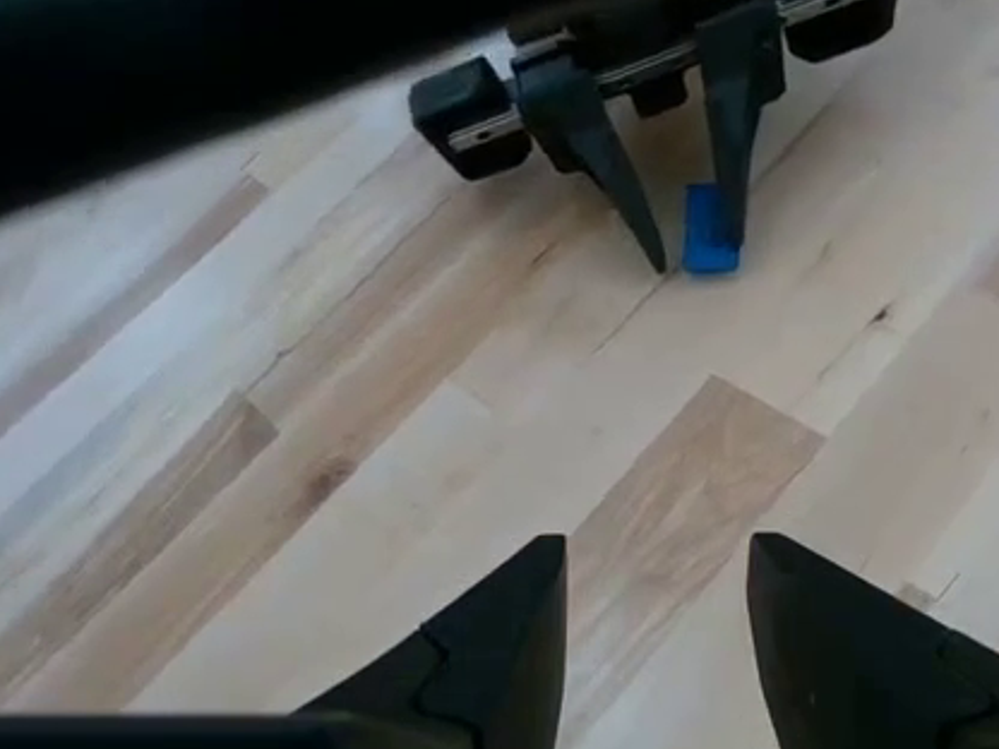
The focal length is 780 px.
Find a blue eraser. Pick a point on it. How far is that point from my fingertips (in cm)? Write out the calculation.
Where the fingertips would meet: pixel (663, 573), depth ≈ 11.0 cm
Blue eraser: pixel (712, 258), depth ≈ 28.7 cm
Ahead = object depth - fingertip depth = 28.7 - 11.0 = 17.7 cm
Right of the fingertips ≈ 3.4 cm
Down from the fingertips ≈ -8.5 cm
Distance = sqrt(ahead^2 + right^2 + down^2) = sqrt(17.7^2 + 3.4^2 + (-8.5)^2) = 19.9 cm
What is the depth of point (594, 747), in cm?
21.8
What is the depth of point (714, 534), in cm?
24.0
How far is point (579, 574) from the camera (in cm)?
24.5
